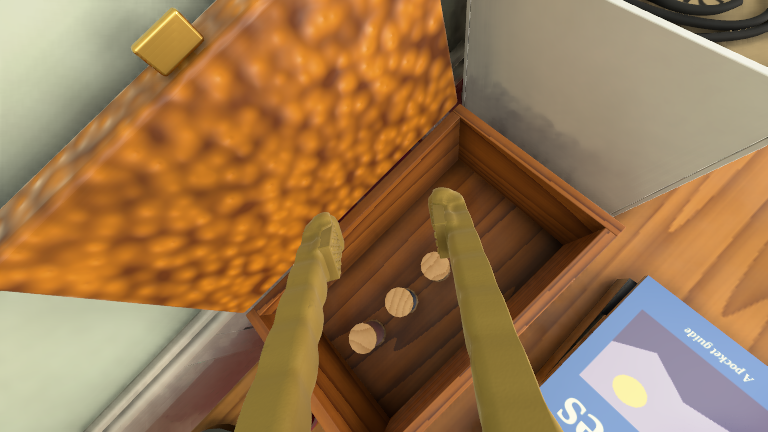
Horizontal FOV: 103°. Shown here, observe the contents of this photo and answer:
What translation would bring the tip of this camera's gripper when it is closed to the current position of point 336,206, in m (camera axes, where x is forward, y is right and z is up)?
(0.140, -0.049, 0.013)

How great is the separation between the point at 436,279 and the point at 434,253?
3.0cm

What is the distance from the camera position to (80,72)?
0.583 feet

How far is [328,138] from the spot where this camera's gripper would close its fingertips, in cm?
11.0

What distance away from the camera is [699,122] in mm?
218

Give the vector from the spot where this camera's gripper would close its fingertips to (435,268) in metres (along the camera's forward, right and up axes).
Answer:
(0.186, 0.060, -0.058)

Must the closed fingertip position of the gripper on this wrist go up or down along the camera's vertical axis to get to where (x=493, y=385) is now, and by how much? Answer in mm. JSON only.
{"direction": "down", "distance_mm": 30}

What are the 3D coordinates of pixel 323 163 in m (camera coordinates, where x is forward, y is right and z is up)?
(0.263, -0.052, 0.045)

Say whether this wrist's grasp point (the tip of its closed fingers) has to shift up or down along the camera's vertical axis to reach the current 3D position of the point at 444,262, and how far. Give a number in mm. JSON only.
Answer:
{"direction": "down", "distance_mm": 51}

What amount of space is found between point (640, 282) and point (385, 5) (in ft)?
1.230

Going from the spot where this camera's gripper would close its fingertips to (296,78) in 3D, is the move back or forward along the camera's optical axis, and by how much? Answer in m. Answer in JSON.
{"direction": "forward", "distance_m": 0.026}

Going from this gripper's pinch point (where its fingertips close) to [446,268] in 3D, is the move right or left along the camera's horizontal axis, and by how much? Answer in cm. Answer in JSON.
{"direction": "right", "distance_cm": 7.2}

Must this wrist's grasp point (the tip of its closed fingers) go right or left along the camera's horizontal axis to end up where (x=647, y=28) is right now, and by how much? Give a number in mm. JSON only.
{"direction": "right", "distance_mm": 168}

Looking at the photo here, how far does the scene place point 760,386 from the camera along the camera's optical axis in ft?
0.961

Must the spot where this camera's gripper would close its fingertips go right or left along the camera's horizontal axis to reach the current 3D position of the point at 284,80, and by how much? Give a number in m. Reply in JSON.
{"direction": "left", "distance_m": 0.064}

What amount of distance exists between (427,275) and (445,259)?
0.028 m

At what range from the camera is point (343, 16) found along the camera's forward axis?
19.3cm

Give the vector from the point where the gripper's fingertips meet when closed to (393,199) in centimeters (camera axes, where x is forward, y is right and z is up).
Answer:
(19.5, 1.1, 2.3)

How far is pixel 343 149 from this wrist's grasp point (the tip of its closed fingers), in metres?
0.118

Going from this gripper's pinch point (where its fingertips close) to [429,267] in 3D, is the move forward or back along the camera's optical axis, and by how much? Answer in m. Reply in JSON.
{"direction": "forward", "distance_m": 0.188}
